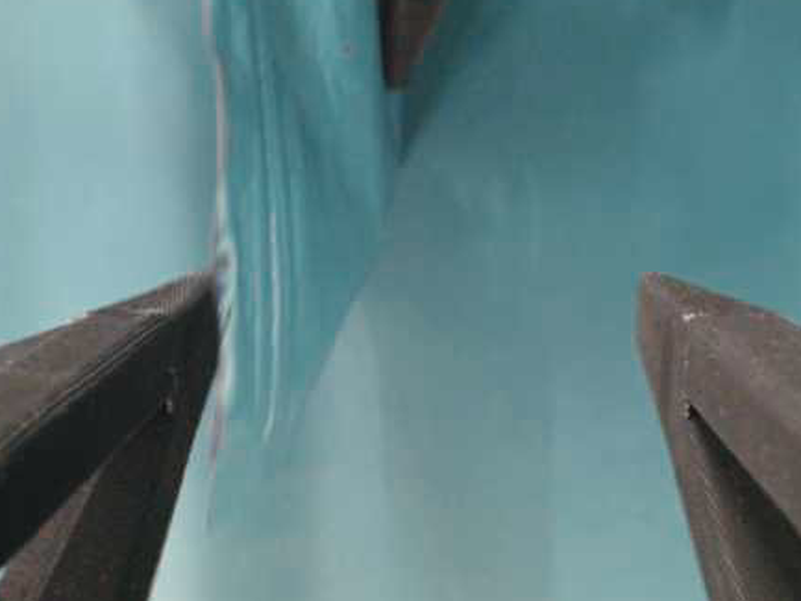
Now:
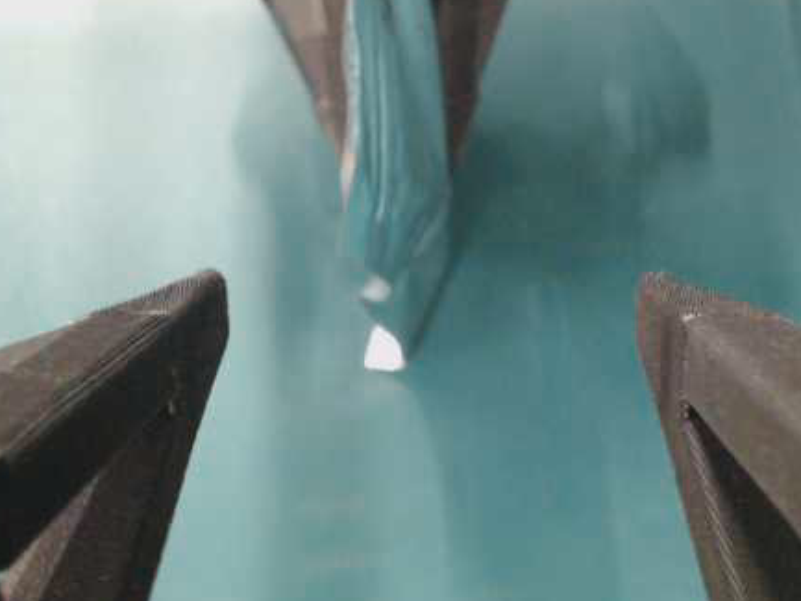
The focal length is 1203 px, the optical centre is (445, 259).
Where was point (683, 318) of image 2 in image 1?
on the gripper
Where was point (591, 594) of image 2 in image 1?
[538, 518]
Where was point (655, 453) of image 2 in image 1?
[623, 373]
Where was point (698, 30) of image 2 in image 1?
out of view
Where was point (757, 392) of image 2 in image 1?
on the gripper
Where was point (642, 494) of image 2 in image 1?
[604, 417]
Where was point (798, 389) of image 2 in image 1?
on the gripper
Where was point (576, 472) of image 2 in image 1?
[534, 392]
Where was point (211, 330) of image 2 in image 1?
on the gripper
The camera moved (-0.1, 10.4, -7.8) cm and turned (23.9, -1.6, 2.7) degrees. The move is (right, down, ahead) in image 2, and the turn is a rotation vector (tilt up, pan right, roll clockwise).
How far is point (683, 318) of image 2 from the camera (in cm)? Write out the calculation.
In image 1: it moves with the camera, so can't triangulate
Estimated depth ≈ 12.9 cm
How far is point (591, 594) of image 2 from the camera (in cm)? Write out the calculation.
In image 1: (538, 518)
Lens distortion: small
Corrected for the turn = (538, 518) rotated by (-23.9, 1.6, -2.7) degrees = (624, 1129)
Disparity in y = 1129 - 594 = 535 px
Pixels from centre = 1129 - 259 = 870 px
Depth = (focal length · move down - pixels from centre · move ahead) / disparity = (1203 · 10.4 - 870 · (-7.8)) / 535 = (12511.2 - (-6786)) / 535 = 19297.2 / 535 = 36.1 cm
